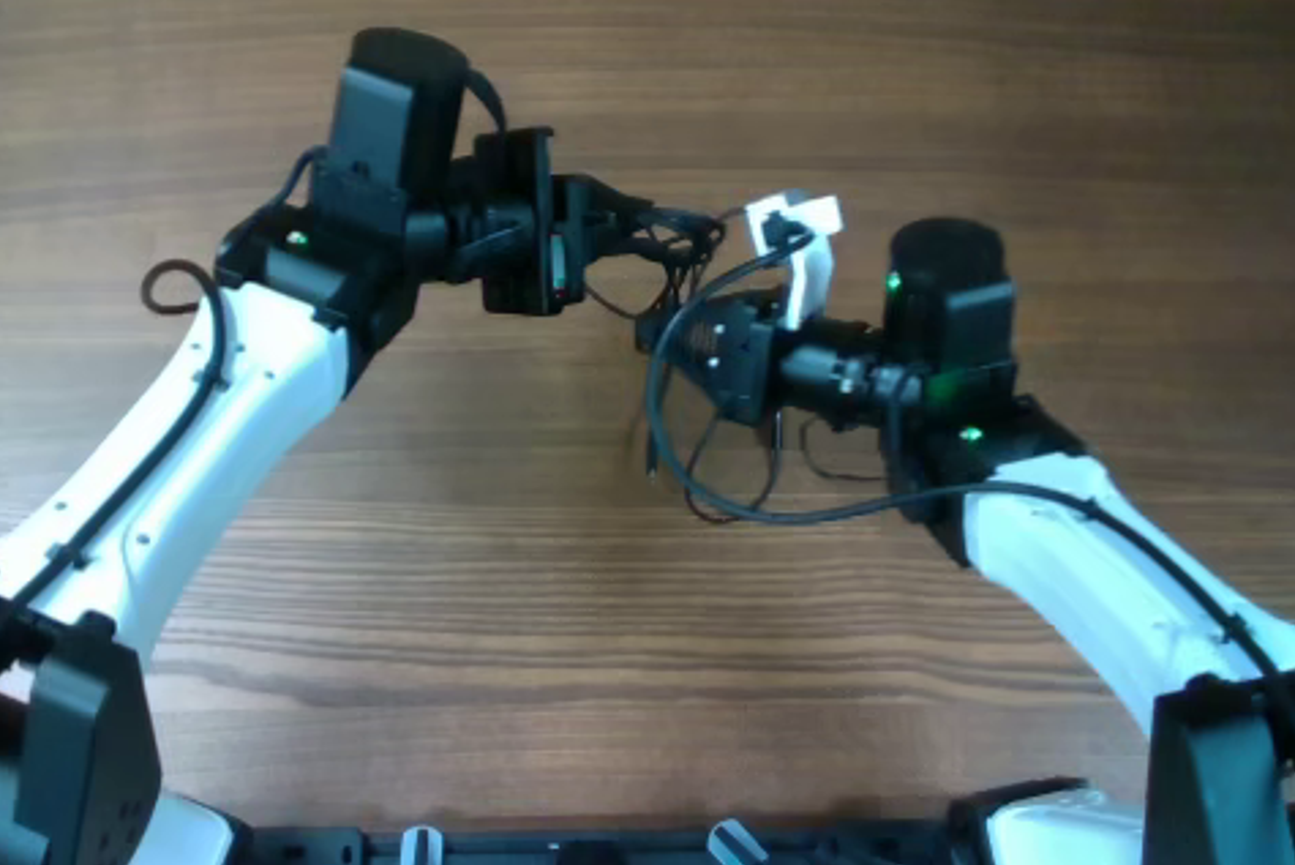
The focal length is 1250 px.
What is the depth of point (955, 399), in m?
0.66
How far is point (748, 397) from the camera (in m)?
0.71
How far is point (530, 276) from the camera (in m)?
0.68
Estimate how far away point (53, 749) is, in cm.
42.0
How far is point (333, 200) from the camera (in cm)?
59.9
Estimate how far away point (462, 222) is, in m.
0.65
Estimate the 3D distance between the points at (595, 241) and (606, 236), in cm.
1.2
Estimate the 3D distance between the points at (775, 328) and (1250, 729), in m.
0.33
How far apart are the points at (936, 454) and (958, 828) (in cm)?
23.3
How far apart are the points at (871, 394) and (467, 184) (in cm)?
25.8
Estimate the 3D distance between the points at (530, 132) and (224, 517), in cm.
27.6
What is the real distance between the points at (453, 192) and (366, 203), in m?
0.07
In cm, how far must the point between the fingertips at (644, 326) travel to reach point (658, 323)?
1.5
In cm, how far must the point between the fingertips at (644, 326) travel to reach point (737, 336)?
7.5
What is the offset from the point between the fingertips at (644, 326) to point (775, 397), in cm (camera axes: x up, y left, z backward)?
-4.6, -7.2, 5.6
